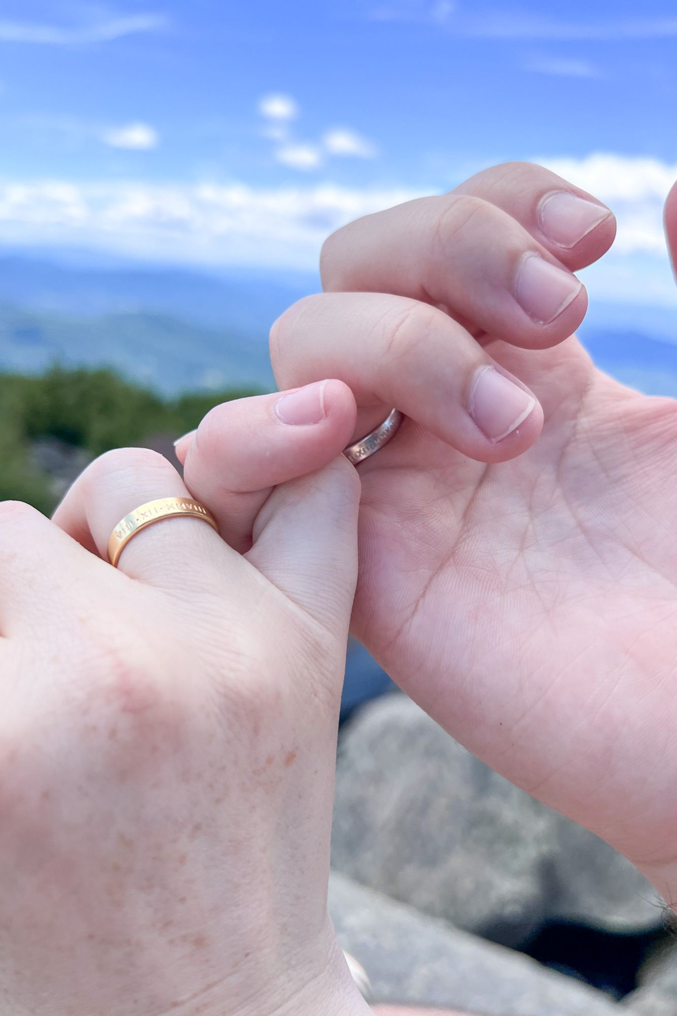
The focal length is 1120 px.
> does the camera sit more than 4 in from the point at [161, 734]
yes
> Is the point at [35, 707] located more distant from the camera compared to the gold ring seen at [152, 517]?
no
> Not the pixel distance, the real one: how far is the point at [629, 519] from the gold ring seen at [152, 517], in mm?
107 mm
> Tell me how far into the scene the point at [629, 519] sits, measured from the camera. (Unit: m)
0.246 m
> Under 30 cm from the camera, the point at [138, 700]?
yes
